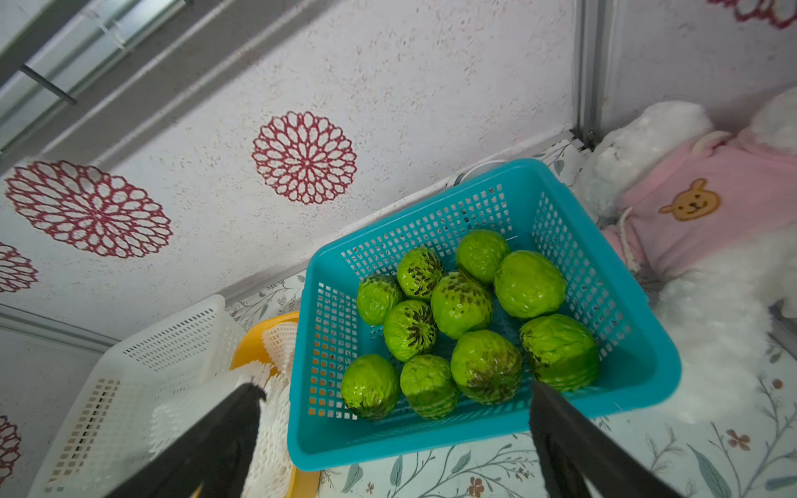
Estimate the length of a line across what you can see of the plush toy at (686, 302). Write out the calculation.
Actual size: about 28.4 cm
Opposite edges: (686, 102), (686, 421)
Size in the image = 421 - 102 = 319 px
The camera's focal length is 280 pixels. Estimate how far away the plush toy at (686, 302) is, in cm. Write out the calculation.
Distance = focal length * actual size / size in the image = 280 * 28.4 / 319 = 24.9 cm
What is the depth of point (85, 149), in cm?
42.0
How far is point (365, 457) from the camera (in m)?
0.25
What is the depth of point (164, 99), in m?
0.40
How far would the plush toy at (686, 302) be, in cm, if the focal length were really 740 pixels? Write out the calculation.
Distance = focal length * actual size / size in the image = 740 * 28.4 / 319 = 65.9 cm
